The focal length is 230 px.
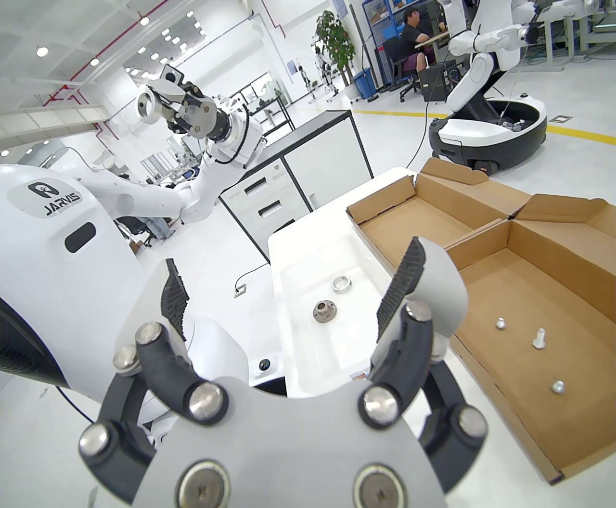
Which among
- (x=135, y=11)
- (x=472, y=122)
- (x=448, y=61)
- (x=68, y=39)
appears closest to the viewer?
(x=472, y=122)

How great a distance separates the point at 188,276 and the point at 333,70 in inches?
215.57

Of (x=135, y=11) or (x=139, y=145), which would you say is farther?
(x=139, y=145)

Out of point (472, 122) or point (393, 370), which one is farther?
point (472, 122)

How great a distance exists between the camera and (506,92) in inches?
73.34

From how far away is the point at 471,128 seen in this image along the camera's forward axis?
1.511m

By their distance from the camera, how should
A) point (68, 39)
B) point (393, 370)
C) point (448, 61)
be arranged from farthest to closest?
1. point (68, 39)
2. point (448, 61)
3. point (393, 370)

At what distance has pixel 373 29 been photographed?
4411 mm

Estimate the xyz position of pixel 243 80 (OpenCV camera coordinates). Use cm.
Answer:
(-131.4, -417.7, 566.8)

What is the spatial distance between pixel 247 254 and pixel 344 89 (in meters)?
4.727

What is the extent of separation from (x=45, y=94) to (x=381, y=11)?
7.528m

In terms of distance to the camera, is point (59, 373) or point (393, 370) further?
point (59, 373)

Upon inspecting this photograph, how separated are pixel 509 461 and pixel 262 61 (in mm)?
7273

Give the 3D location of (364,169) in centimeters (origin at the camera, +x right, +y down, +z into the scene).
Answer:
(34.2, -39.0, 115.4)

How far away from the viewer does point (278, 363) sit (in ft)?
2.900

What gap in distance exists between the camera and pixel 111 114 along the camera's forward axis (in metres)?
5.729

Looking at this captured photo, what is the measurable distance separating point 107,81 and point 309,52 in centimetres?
499.6

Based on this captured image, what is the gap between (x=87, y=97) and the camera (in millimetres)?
5506

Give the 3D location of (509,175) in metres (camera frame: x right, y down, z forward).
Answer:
(1.475, -0.490, 1.477)

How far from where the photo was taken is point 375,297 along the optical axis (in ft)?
1.616

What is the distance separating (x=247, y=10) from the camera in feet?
16.246

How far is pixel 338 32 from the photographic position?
14.805 feet

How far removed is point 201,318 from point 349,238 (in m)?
0.451
